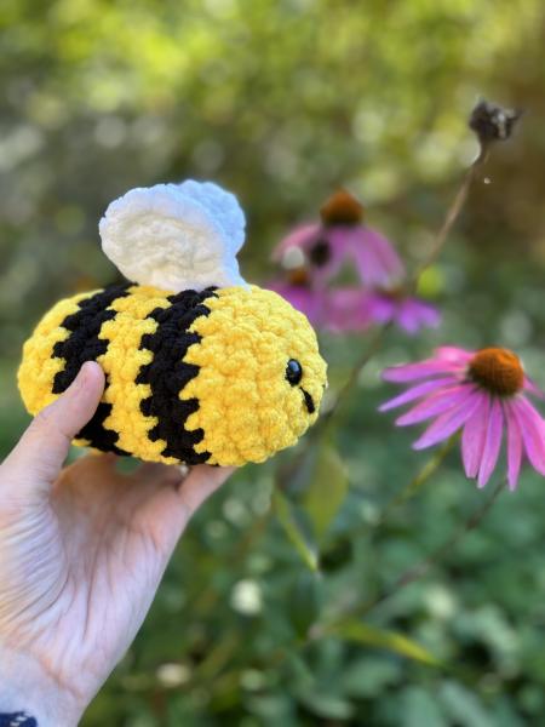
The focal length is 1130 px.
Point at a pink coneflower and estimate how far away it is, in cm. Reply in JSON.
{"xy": [340, 245], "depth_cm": 79.1}
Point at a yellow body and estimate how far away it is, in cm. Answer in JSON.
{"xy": [217, 385], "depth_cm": 52.2}
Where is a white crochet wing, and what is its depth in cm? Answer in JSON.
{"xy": [176, 235], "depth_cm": 54.7}
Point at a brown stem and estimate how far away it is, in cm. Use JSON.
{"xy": [413, 282], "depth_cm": 65.5}
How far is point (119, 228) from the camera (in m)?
0.552
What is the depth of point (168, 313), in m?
0.543
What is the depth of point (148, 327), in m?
0.537
